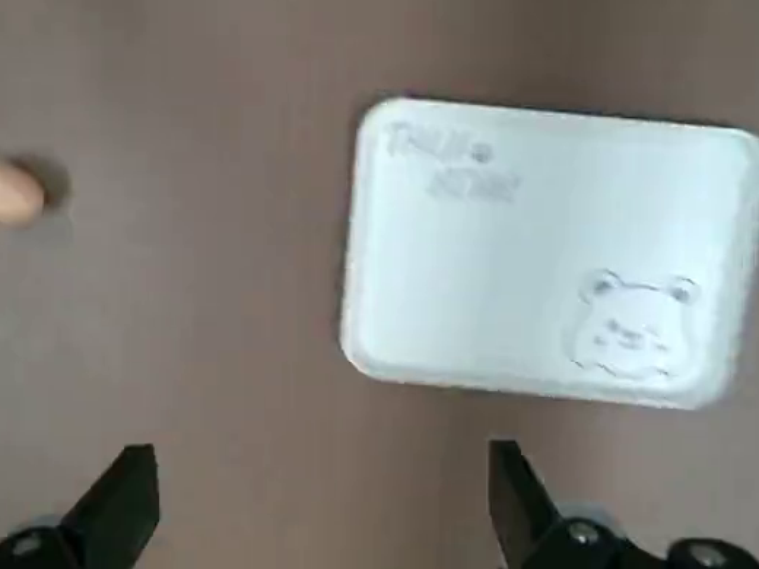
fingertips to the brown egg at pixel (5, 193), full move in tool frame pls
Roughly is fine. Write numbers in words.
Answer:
left: twenty-six centimetres, up: six centimetres and forward: twenty-eight centimetres
